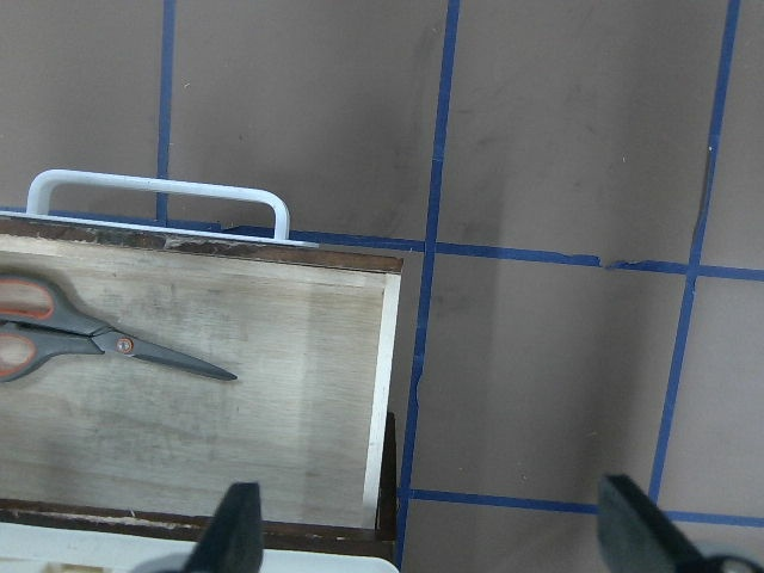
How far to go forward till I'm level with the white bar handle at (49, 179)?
20.4 cm

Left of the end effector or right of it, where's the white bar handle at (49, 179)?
Left

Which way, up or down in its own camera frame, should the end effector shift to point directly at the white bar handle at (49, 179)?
Up

